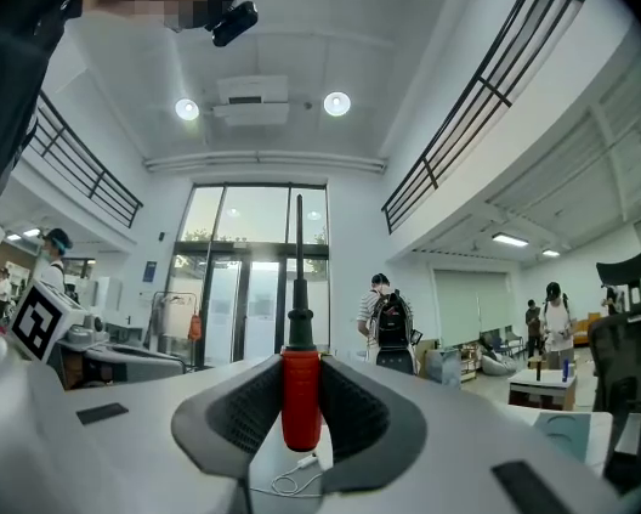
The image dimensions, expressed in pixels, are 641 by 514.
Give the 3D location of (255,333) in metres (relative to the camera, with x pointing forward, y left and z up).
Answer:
(3.177, 1.220, -1.458)

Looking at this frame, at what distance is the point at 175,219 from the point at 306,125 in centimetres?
379.7

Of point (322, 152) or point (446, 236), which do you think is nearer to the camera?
point (446, 236)

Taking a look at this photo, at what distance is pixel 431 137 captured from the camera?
2547 mm

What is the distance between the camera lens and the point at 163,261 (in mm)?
3114

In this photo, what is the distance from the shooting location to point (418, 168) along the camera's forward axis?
9.488 ft

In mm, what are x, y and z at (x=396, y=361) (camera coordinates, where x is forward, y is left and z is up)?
(1336, -638, -848)

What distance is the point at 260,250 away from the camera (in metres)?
3.68

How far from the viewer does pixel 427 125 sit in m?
2.58

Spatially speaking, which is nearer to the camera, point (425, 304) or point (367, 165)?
point (425, 304)

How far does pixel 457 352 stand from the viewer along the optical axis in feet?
9.28

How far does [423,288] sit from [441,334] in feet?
3.68

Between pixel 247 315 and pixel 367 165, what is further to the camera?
pixel 367 165

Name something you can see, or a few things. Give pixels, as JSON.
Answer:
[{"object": "red handle", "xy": [301, 395]}]

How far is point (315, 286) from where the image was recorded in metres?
3.63

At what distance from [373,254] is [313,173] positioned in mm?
2378

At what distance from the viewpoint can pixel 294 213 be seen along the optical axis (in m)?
4.10

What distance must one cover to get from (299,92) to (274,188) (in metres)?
2.25
